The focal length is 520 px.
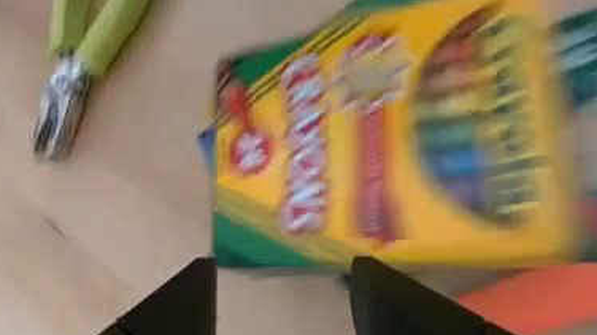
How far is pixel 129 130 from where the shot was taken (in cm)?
27.8

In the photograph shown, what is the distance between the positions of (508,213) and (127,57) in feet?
0.748

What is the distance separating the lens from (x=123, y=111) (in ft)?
0.927

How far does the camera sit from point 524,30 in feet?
0.453

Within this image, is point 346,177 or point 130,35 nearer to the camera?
point 346,177

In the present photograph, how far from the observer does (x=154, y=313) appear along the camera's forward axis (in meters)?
0.074

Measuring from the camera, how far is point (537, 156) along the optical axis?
0.132 metres

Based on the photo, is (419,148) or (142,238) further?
(142,238)

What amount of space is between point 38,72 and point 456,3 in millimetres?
270

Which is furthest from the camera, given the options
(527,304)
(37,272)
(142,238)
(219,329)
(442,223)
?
(37,272)

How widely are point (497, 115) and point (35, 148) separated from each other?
0.833 ft

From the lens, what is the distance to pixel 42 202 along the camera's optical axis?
0.294m

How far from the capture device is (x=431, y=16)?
0.478ft

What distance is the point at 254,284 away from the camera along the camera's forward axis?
0.233 meters

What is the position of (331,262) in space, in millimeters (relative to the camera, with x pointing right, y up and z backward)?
(9, -27, -145)

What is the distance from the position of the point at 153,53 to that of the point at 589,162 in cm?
21.2

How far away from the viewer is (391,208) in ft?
0.462

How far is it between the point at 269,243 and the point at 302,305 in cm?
8.1

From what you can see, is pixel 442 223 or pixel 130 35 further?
pixel 130 35

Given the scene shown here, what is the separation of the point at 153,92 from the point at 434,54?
0.580 feet

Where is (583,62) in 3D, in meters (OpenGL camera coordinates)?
(0.103, 0.038, -0.203)

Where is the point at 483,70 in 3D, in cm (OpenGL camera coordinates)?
(4.7, 2.5, -13.9)

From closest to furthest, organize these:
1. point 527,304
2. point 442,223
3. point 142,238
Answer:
point 442,223 < point 527,304 < point 142,238
